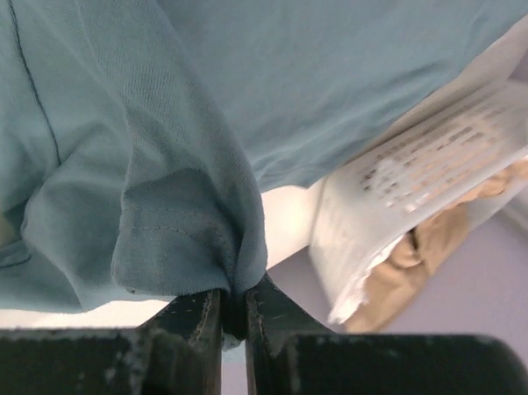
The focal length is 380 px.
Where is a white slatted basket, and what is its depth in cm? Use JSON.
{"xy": [415, 174], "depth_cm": 37.7}
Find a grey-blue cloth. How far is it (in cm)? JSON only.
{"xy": [237, 70], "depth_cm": 22.6}
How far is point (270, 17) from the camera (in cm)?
21.4
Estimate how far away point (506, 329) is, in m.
0.52
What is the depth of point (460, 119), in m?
0.41
